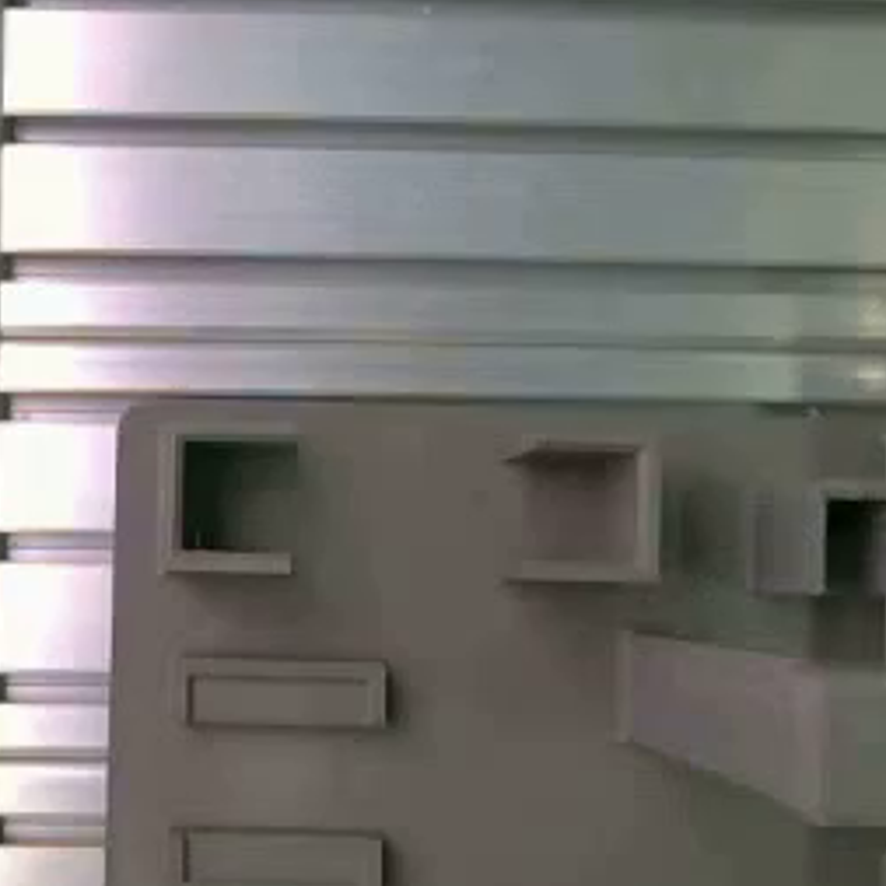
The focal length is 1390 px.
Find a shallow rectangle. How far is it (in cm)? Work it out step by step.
Pixel: (229, 866)
Edge pixels: (176, 866), (379, 866)
Size in pixels = 379 − 176 = 203 px
Real size ≈ 4.1 cm
Depth = focal length × real size / size in pixels = 1390 × 4.1 / 203 = 28.1 cm
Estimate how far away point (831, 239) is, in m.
0.30
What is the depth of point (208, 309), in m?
0.29
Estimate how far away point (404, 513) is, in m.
0.29
